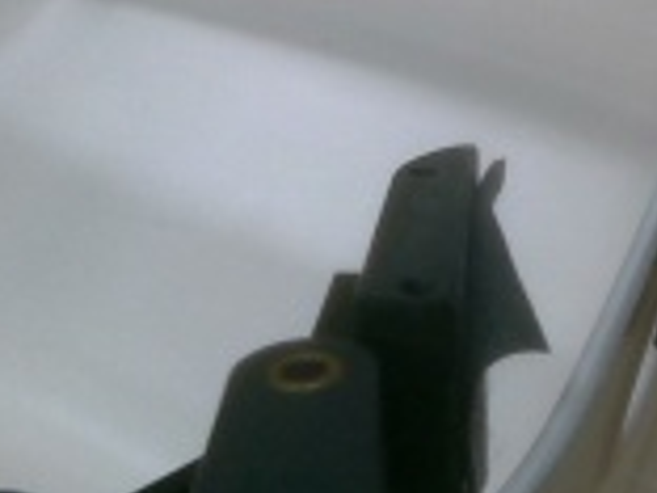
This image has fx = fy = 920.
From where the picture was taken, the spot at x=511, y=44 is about ten inches away.
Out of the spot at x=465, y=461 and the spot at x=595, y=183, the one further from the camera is the spot at x=595, y=183.
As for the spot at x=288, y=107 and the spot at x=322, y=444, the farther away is the spot at x=288, y=107.
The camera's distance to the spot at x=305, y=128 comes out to eleven inches.
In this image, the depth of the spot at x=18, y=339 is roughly ten inches.
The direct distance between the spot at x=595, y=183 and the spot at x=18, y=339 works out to six inches.
